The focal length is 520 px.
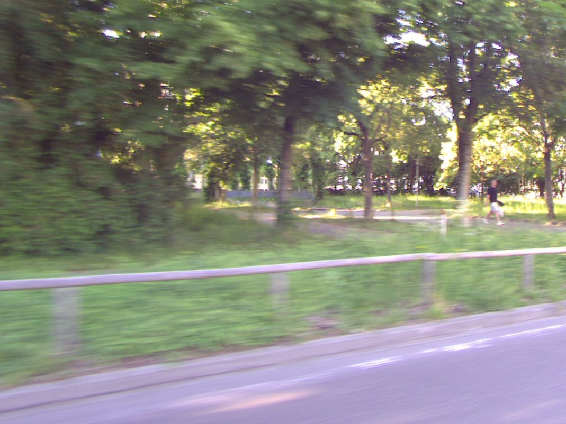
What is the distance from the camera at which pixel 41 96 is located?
32.0 feet

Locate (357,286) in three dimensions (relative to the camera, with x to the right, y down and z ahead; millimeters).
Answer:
(1031, 986, 7119)

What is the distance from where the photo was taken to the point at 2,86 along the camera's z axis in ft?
32.1

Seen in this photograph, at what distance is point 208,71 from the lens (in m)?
9.36

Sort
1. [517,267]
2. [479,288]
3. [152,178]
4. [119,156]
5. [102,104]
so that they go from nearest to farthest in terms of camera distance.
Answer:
[479,288], [517,267], [102,104], [152,178], [119,156]

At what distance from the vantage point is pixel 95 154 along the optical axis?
11.1 meters

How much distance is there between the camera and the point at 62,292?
6.55 meters

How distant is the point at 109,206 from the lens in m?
11.4

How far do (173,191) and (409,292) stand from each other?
23.8ft

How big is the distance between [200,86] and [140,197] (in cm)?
330

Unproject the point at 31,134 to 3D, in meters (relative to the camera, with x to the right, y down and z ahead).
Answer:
(-4.34, -1.32, 9.44)

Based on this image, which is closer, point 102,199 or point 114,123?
point 114,123

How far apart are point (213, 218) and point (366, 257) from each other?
33.6 ft

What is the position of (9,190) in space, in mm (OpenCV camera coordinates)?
(-4962, -400, 9991)

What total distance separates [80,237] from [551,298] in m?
8.10

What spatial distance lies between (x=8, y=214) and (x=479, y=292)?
7.85 metres

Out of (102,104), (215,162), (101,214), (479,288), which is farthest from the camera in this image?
(215,162)

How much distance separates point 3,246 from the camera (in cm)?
951

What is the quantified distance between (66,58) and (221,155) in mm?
24453

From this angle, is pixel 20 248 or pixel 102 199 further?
pixel 102 199

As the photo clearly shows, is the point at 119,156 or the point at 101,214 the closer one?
the point at 101,214

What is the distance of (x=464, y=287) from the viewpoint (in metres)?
6.76

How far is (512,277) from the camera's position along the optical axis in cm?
781
